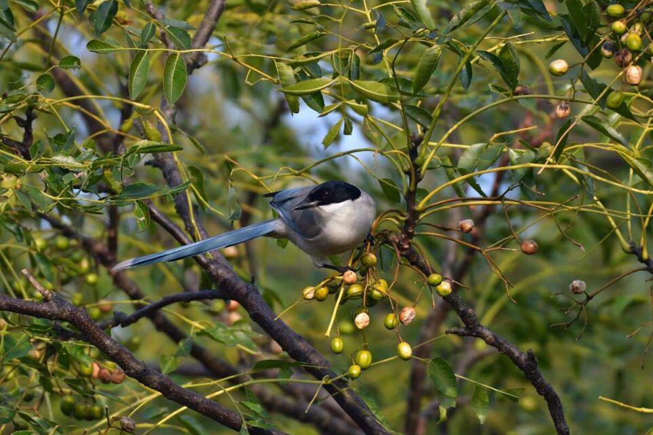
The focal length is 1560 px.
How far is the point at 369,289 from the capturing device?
501 cm

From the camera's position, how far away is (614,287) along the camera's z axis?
1493 centimetres

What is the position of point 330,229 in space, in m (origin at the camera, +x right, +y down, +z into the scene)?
(0.02, 0.05, 6.65)

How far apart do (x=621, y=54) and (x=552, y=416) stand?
1299 mm

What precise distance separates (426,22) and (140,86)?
1.24 meters

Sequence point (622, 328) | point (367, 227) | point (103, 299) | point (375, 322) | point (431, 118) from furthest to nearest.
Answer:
point (375, 322) → point (622, 328) → point (103, 299) → point (367, 227) → point (431, 118)

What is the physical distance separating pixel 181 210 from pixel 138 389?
4.23 ft

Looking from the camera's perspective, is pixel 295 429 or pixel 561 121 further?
pixel 561 121

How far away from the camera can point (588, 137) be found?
9.68m

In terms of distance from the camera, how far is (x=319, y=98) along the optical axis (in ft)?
16.5

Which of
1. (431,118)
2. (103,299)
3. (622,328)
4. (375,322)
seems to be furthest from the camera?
(375,322)

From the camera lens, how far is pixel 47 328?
16.1 feet

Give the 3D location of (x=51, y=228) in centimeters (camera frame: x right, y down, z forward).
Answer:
(-149, 6, 846)

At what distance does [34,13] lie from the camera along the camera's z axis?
880 centimetres

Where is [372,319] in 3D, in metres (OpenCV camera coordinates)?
(0.31, 0.70, 10.76)

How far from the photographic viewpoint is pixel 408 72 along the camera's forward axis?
802cm

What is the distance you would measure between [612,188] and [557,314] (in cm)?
155

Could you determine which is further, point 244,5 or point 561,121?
point 561,121

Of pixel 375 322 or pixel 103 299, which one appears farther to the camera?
pixel 375 322

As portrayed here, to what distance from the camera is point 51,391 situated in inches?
215

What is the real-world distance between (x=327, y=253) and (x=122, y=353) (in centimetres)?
240

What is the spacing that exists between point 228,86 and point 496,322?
237cm

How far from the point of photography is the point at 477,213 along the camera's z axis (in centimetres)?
988
